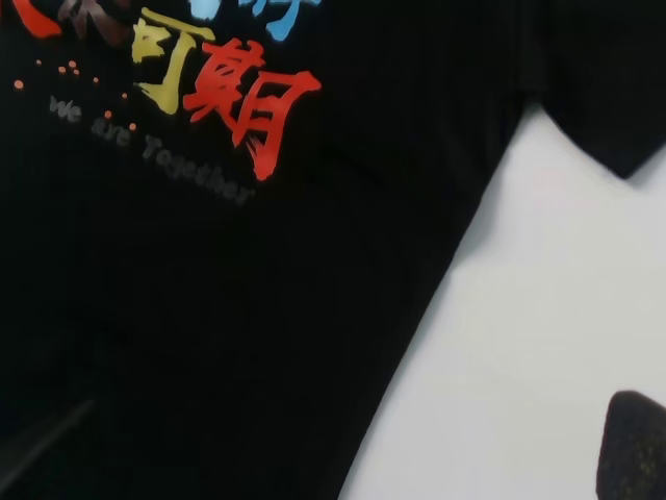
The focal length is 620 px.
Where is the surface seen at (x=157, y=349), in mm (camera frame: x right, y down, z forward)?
(-94, 51, 343)

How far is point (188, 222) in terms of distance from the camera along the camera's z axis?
34.6 cm

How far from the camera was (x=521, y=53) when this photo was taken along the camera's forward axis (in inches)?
12.88

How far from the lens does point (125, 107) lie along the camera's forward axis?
353 millimetres

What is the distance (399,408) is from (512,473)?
6.3cm

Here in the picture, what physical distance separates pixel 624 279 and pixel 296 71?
0.659 feet

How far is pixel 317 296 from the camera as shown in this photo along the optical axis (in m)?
0.334

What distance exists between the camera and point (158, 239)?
347 mm

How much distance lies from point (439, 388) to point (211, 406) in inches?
4.77

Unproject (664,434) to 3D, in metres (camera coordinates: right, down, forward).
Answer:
(0.051, 0.028, 0.097)

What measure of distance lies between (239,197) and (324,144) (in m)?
0.054

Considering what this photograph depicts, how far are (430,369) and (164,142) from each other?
18.9 cm

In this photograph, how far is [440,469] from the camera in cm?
32.1

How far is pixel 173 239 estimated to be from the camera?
0.346 meters

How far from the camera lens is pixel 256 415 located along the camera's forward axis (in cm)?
33.3

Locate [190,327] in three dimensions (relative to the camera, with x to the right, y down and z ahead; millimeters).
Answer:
(-76, 39, 342)

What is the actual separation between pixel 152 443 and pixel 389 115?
217 mm

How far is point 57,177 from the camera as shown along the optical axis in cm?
35.7
